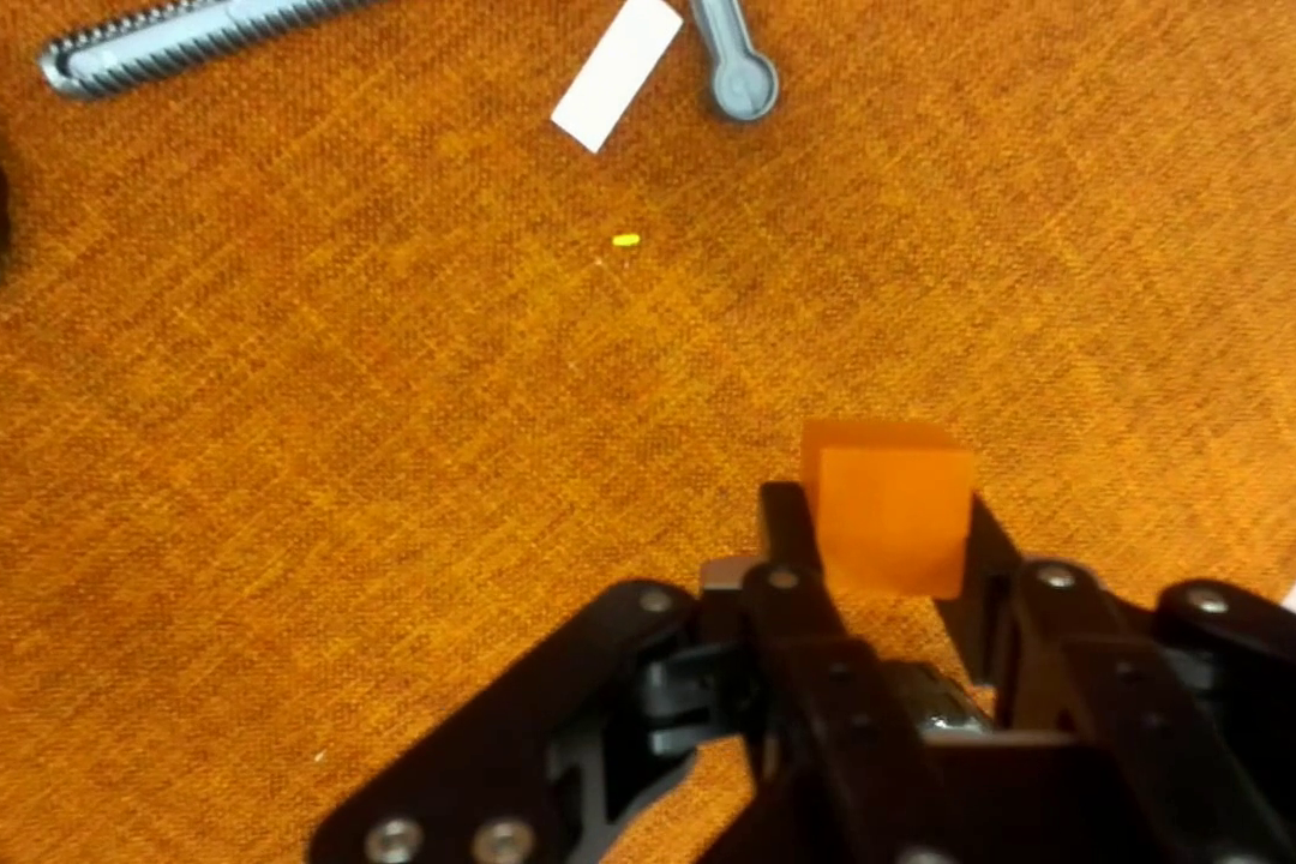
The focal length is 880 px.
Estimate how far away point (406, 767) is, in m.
0.089
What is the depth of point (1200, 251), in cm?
25.3
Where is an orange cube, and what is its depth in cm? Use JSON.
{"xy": [887, 472], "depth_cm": 14.3}
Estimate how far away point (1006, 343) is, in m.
0.247
